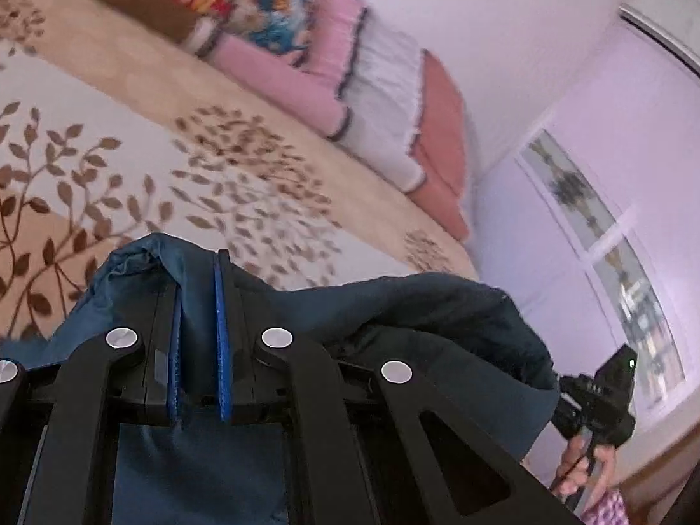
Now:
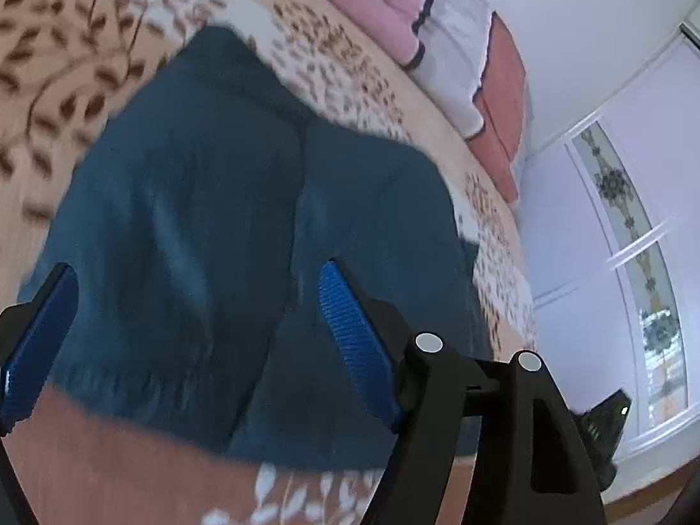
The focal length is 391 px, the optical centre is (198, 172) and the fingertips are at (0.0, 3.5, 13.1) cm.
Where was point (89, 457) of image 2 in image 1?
out of view
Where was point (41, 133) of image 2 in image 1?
out of view
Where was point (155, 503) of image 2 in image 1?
out of view
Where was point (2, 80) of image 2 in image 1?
out of view
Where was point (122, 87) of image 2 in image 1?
[9, 289]
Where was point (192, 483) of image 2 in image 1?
out of view
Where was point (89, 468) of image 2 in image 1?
out of view
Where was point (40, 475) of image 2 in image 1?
out of view
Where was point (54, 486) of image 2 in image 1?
out of view
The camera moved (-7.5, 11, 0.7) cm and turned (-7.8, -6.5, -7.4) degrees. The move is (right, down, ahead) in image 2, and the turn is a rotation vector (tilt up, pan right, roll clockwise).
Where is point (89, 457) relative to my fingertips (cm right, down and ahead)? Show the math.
Match in image 1: out of view, so can't triangulate
Depth by eye: about 17.0 cm
Right of the camera: about -6.1 cm
Down from the camera: about 16.0 cm
Offset = (right, down, depth) - fingertips = (-6.1, 16.0, 17.0) - (0.0, 3.5, 13.1) = (-6.1, 12.5, 3.9) cm
Between the fingers? no
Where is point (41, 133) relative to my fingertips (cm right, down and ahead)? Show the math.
Match in image 1: out of view, so can't triangulate
Depth by eye: about 25.7 cm
Right of the camera: about -11.0 cm
Down from the camera: about -2.7 cm
Offset = (right, down, depth) - fingertips = (-11.0, -2.7, 25.7) - (0.0, 3.5, 13.1) = (-11.0, -6.2, 12.6) cm
Between the fingers? no
